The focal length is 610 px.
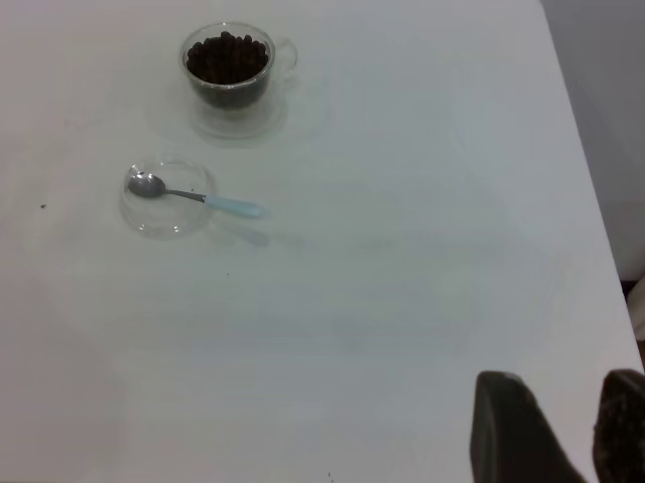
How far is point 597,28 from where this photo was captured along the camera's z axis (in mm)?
805

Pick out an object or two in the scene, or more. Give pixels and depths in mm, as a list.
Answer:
- spoon (197, 197): 567 mm
- lid (166, 215): 556 mm
- coffee cup (230, 75): 576 mm

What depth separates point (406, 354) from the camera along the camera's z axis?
49.1 centimetres

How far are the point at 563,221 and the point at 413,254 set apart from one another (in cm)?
14.3

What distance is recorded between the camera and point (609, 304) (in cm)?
51.7

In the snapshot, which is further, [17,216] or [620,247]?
[620,247]

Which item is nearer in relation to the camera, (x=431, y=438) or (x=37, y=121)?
(x=431, y=438)

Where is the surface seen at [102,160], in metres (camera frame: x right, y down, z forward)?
(-0.205, -0.083, 0.588)

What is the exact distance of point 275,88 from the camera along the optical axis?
2.112 ft

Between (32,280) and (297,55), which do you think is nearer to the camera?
(32,280)

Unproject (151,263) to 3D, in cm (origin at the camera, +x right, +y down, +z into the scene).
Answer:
(-14.3, 1.4, 53.1)

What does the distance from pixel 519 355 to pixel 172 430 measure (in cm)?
27.5

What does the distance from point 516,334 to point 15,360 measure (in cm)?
39.8

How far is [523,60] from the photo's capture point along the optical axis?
66.9cm

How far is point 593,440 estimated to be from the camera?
0.459m

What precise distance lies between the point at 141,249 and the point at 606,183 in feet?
2.706

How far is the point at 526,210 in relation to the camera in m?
0.566

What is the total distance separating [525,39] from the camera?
68.7cm
